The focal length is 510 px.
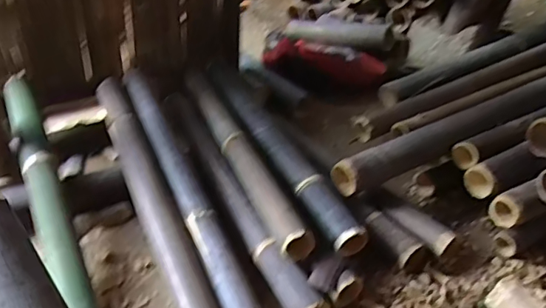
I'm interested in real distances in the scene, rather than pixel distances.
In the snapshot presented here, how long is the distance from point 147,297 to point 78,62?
62.3cm

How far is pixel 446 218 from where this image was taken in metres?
1.053

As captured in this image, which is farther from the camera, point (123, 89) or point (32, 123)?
point (123, 89)

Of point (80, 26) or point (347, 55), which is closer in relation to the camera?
point (80, 26)

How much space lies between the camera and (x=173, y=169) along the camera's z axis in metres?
0.954

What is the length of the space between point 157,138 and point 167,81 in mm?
235

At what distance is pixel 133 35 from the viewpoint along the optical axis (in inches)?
48.11

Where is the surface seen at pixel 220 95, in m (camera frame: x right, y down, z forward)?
(-0.121, -0.135, 1.160)

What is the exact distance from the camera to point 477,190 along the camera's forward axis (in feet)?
3.170

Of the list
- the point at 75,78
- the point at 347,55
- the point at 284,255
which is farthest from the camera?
the point at 347,55

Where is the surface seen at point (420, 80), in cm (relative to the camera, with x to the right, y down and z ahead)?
(37.9, -19.0, 131.5)

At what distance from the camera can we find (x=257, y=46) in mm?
1589

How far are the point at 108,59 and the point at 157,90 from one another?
0.160m

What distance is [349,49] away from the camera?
1414 millimetres

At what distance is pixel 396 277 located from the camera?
864mm

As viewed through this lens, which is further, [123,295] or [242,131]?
[242,131]

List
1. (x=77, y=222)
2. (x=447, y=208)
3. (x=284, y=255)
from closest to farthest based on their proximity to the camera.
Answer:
(x=284, y=255) < (x=77, y=222) < (x=447, y=208)

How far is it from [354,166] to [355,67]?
0.566m

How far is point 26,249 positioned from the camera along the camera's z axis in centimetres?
46.7

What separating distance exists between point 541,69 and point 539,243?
0.467 meters

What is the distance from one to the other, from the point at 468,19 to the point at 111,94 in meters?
1.014

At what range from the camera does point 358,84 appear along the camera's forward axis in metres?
1.436

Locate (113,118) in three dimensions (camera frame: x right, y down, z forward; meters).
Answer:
(-0.327, -0.073, 1.028)
